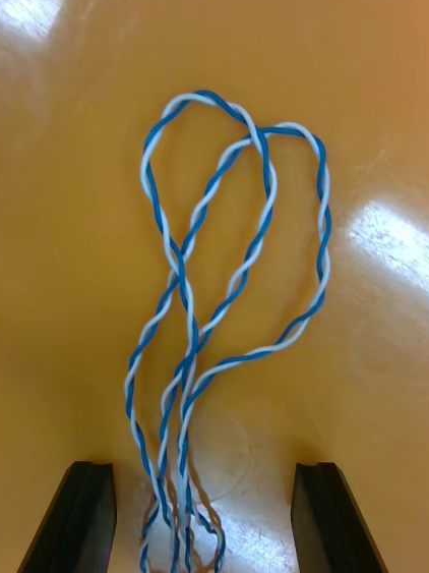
how far away is the spot at pixel <76, 152> from the spot at pixel <195, 9>
I need it in centimetres.
3.6

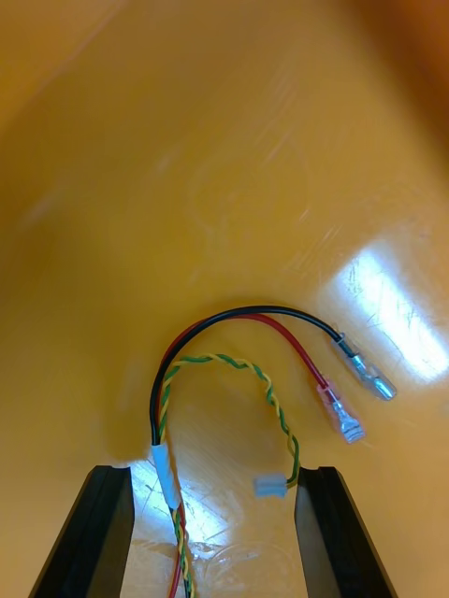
how far away is the spot at pixel <287, 377> from the spot at pixel <256, 420>
I need it in centimetres.
1.7

